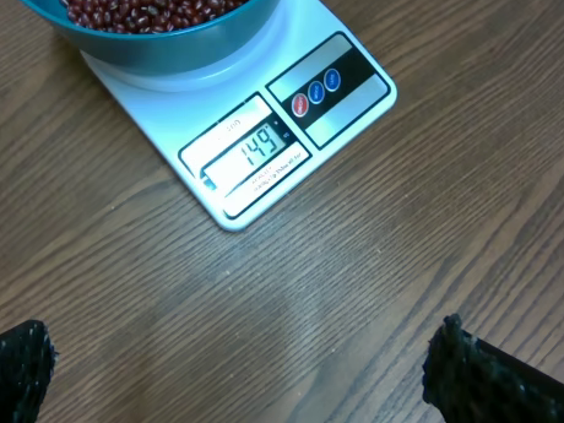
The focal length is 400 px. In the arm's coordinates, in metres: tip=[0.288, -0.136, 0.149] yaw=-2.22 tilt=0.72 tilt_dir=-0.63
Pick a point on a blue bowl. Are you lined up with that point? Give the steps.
Blue bowl: at (173, 53)
Where the gripper would land if it went straight down: (246, 323)
Offset right in the image ≈ -0.038 m
Offset up in the image ≈ 0.131 m
Image right, in the arm's axes = (cos(yaw), sin(yaw)) = (cos(-2.22), sin(-2.22)) = (-0.605, -0.797)
Image up, in the arm's axes = (-sin(yaw), cos(yaw)) = (0.797, -0.605)
Move = offset right × image right + offset up × image up = -0.038 × (-0.605, -0.797) + 0.131 × (0.797, -0.605) = (0.127, -0.049) m
Goal = tip + move = (0.288, -0.136) + (0.127, -0.049) = (0.415, -0.185) m
Distance to move = √(0.127² + (-0.049)²) = 0.136 m
Lined up (within 0.02 m)? 0.136 ≥ 0.02, so no
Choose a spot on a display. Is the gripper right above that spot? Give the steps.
Display: at (260, 145)
Where the gripper would land if it went straight down: (246, 323)
Offset right in the image ≈ 0.008 m
Offset up in the image ≈ 0.110 m
Image right, in the arm's axes = (cos(yaw), sin(yaw)) = (cos(-2.22), sin(-2.22)) = (-0.605, -0.797)
Image up, in the arm's axes = (-sin(yaw), cos(yaw)) = (0.797, -0.605)
Move = offset right × image right + offset up × image up = 0.008 × (-0.605, -0.797) + 0.110 × (0.797, -0.605) = (0.083, -0.073) m
Goal = tip + move = (0.288, -0.136) + (0.083, -0.073) = (0.371, -0.209) m
Distance to move = √(0.083² + (-0.073)²) = 0.111 m
Lined up (within 0.02 m)? 0.111 ≥ 0.02, so no
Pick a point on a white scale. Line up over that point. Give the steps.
White scale: at (247, 120)
Where the gripper would land if it went straight down: (246, 323)
Offset right in the image ≈ -0.001 m
Offset up in the image ≈ 0.126 m
Image right, in the arm's axes = (cos(yaw), sin(yaw)) = (cos(-2.22), sin(-2.22)) = (-0.605, -0.797)
Image up, in the arm's axes = (-sin(yaw), cos(yaw)) = (0.797, -0.605)
Move = offset right × image right + offset up × image up = -0.001 × (-0.605, -0.797) + 0.126 × (0.797, -0.605) = (0.101, -0.075) m
Goal = tip + move = (0.288, -0.136) + (0.101, -0.075) = (0.389, -0.211) m
Distance to move = √(0.101² + (-0.075)²) = 0.126 m
Lined up before moving (within 0.02 m)? 0.126 ≥ 0.02, so no
